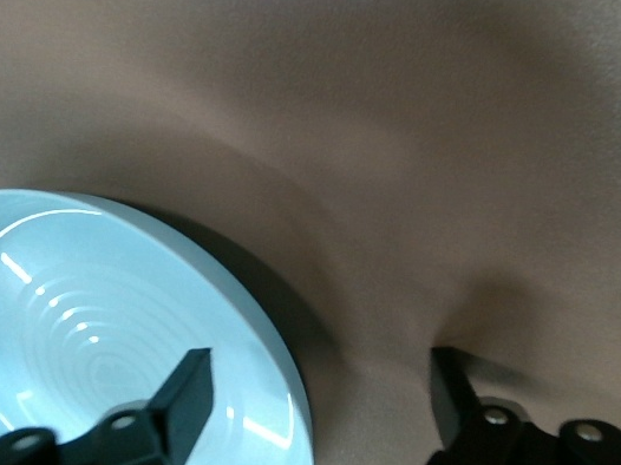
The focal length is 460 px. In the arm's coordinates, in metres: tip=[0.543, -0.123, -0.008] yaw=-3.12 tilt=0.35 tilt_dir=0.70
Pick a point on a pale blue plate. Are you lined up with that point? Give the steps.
Pale blue plate: pixel (91, 295)
Going straight down, the gripper lands at: (319, 362)
Gap right in the picture ≈ -0.093 m
Gap up in the picture ≈ 0.016 m
Picture right, in the arm's axes = (cos(yaw), sin(yaw)) = (cos(-3.12), sin(-3.12)) = (-1.000, -0.022)
Picture up, in the arm's axes = (-sin(yaw), cos(yaw)) = (0.022, -1.000)
Move = gap right × picture right + gap up × picture up = -0.093 × (-1.000, -0.022) + 0.016 × (0.022, -1.000) = (0.093, -0.014) m
Target = tip + move = (0.543, -0.123) + (0.093, -0.014) = (0.636, -0.137) m
Length of the move = √(0.093² + (-0.014)²) = 0.094 m
Lined up (within 0.02 m)? 0.094 ≥ 0.02, so no
